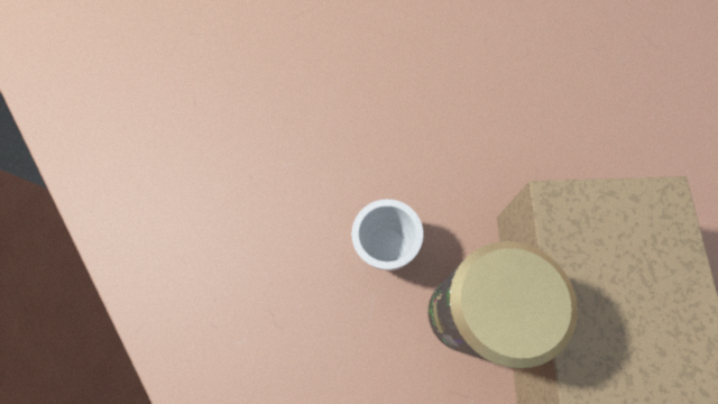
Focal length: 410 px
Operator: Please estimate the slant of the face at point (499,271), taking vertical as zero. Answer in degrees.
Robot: 90
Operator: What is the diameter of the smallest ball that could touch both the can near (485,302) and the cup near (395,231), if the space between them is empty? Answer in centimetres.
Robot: 2.4
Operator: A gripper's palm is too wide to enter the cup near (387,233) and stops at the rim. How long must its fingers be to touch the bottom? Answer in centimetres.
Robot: 3.9
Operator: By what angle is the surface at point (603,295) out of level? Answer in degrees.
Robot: 0
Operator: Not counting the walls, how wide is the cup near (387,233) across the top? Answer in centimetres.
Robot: 3.9
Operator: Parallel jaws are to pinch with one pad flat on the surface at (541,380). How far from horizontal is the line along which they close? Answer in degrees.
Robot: 0
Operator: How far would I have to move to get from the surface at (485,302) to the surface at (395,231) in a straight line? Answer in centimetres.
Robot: 14.9
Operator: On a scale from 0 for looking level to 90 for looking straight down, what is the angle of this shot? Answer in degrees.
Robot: 72
